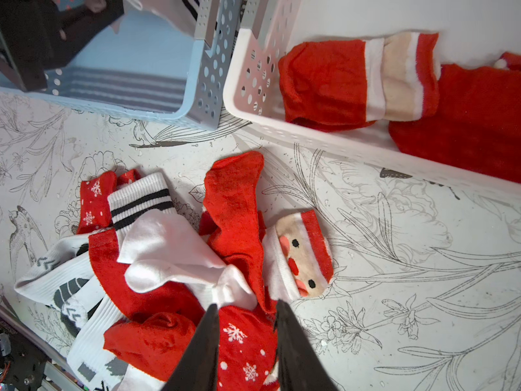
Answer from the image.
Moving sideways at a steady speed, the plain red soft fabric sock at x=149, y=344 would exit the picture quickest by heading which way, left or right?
Left.

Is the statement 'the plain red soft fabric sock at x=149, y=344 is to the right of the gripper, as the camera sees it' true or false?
False.

